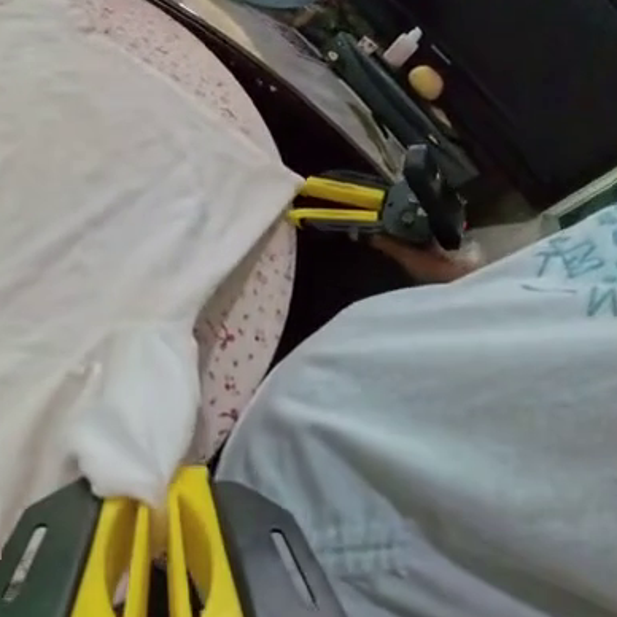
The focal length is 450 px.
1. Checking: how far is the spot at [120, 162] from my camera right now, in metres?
roughly 0.466 metres
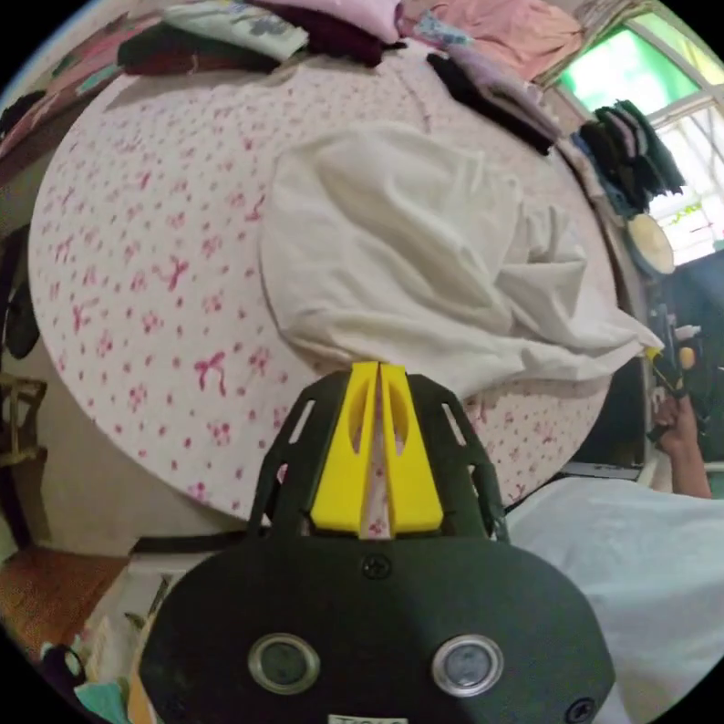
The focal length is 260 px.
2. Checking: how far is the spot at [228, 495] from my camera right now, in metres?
roughly 0.155 metres
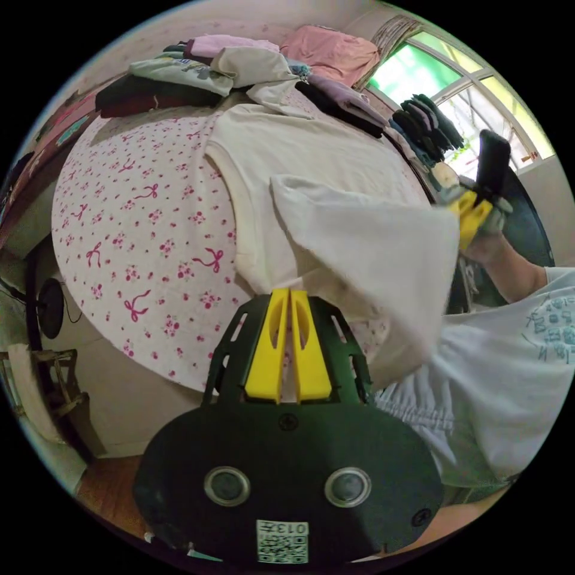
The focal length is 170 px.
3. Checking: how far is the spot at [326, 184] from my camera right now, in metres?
roughly 0.247 metres
